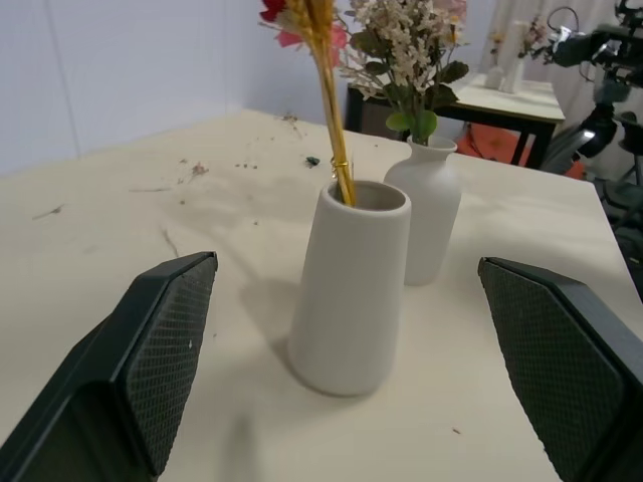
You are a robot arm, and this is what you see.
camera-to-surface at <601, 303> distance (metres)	0.071
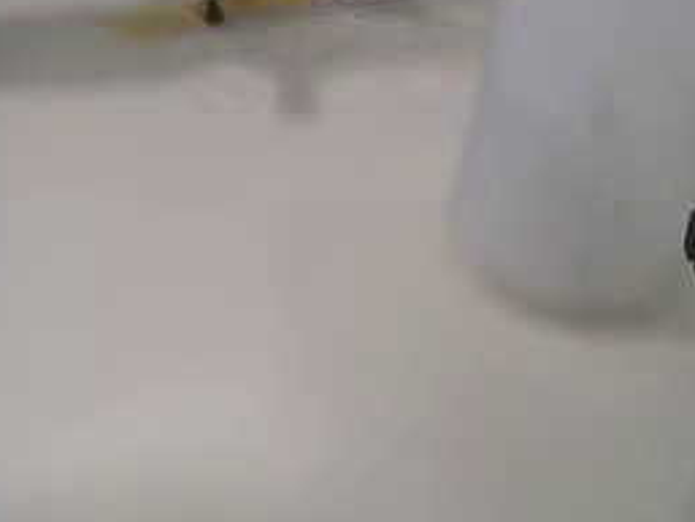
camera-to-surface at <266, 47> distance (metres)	0.441
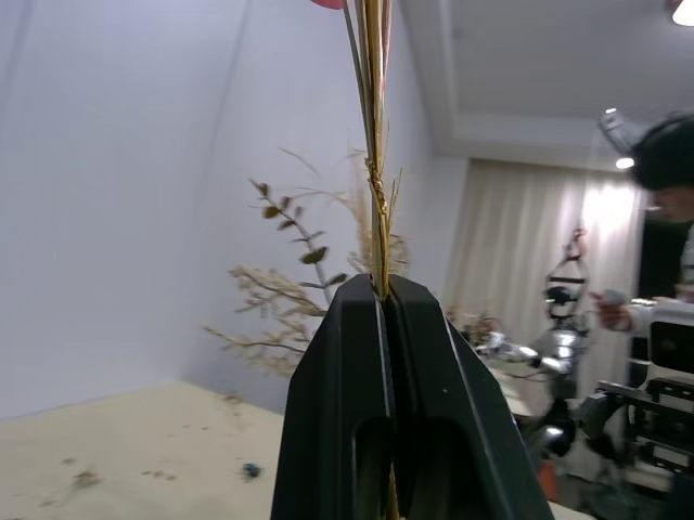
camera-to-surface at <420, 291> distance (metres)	0.081
